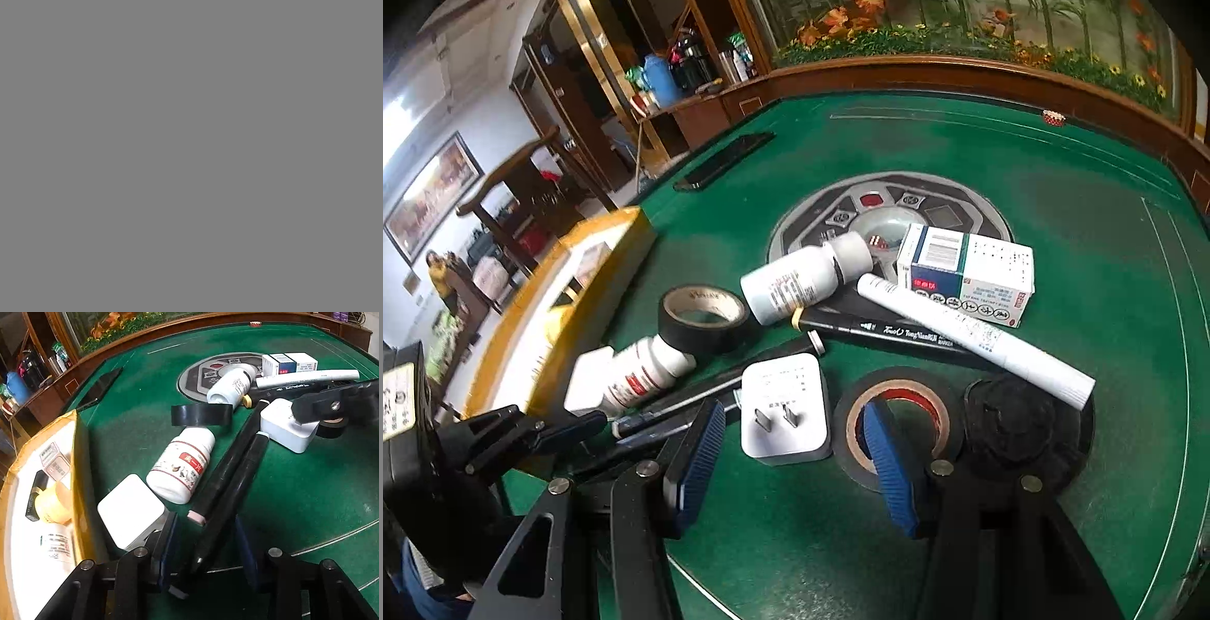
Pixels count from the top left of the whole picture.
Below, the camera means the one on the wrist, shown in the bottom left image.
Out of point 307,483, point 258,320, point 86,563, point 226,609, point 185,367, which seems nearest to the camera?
point 86,563

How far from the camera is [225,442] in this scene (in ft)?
0.573

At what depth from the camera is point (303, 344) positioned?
12.26 inches

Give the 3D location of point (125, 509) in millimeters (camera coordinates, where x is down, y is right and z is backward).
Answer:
(32, -47, -129)

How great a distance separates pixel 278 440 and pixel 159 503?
4.53 inches

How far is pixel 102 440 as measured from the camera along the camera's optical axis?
23.4 cm

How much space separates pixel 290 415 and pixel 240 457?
0.061 meters

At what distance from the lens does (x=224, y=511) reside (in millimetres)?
121

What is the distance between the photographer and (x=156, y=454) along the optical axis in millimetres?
189

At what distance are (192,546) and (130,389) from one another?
0.299m

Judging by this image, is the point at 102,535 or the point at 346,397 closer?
the point at 346,397

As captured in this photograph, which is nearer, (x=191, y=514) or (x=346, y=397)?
(x=346, y=397)

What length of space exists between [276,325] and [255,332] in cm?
16.9

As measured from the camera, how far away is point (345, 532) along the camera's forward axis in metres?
0.094

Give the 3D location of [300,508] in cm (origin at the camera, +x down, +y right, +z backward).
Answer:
(3.2, 8.3, -11.8)

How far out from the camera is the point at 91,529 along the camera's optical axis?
0.123m

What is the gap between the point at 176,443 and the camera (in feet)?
0.469
